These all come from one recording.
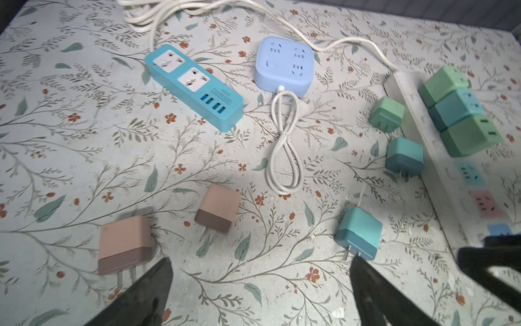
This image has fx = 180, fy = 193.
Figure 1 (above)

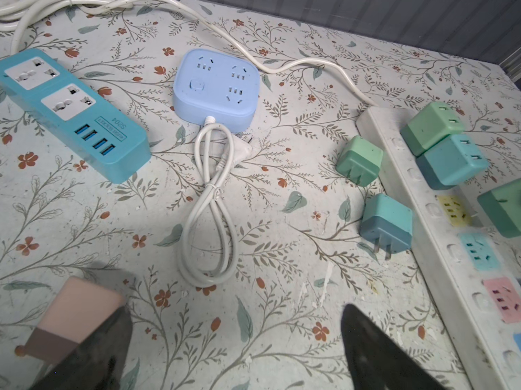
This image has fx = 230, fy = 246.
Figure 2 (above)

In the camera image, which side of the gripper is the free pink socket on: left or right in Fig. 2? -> right
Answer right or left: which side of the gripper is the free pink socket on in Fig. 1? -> left
